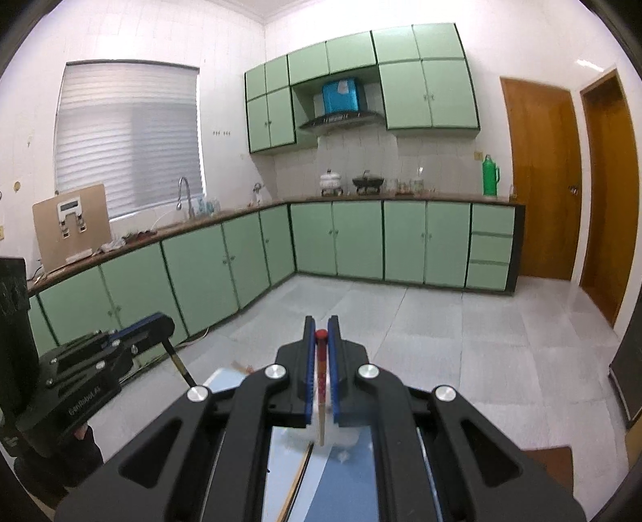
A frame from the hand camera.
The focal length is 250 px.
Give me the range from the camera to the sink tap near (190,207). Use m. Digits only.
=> 1.854
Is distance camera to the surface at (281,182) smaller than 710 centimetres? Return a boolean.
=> true
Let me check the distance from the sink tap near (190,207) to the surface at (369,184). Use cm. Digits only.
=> 159.4
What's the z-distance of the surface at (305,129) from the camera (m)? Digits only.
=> 2.235
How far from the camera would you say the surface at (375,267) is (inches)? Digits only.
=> 86.0
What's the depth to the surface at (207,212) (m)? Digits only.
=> 2.105
